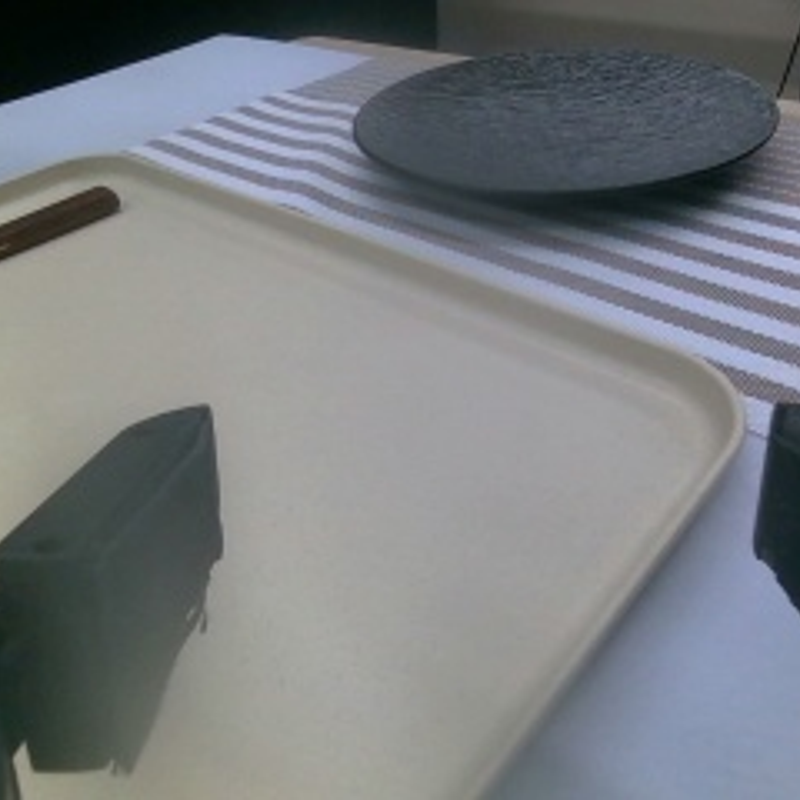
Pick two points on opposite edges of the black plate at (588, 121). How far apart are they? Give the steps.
True span: about 20.1 cm
Edges: (355, 123), (775, 123)
Span in the image = 775 - 355 = 420 px
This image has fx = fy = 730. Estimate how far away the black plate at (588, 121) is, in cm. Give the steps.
Depth = focal length * true span / span in the image = 730 * 20.1 / 420 = 34.9 cm
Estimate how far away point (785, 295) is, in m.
0.258
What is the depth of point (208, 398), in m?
0.235
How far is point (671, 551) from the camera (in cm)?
17.5
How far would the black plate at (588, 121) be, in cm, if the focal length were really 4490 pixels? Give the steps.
Depth = focal length * true span / span in the image = 4490 * 20.1 / 420 = 214.9 cm
